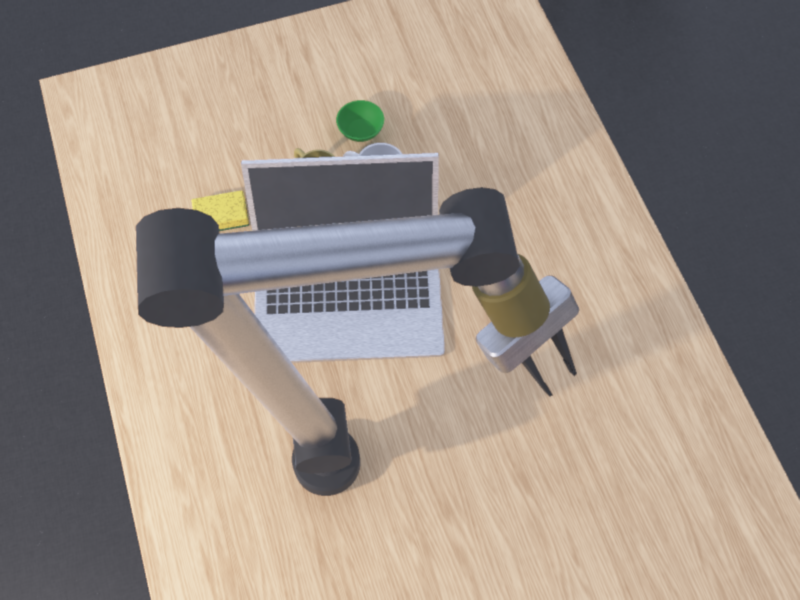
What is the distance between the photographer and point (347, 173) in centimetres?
152.2

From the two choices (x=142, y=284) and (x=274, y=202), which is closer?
(x=142, y=284)

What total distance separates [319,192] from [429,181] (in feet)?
0.570

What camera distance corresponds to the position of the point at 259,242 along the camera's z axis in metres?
0.921

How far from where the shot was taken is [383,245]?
3.256 ft

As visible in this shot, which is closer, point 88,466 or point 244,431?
point 244,431

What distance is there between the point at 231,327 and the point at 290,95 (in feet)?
3.000

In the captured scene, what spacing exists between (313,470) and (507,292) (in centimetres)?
41.8

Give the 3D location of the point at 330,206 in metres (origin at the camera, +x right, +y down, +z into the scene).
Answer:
(-0.111, -0.149, 1.569)

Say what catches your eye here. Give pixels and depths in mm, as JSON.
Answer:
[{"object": "laptop", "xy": [356, 305], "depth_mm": 1587}]

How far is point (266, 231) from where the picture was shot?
3.079ft

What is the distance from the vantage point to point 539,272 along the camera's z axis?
5.338 feet

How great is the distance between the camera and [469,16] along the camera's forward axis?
1874 mm

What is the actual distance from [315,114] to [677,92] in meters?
1.293

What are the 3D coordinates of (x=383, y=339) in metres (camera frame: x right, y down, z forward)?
(-0.026, 0.063, 1.561)

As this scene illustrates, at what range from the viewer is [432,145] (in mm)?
1741

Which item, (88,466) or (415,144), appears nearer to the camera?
(415,144)

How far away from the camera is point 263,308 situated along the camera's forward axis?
5.204 ft
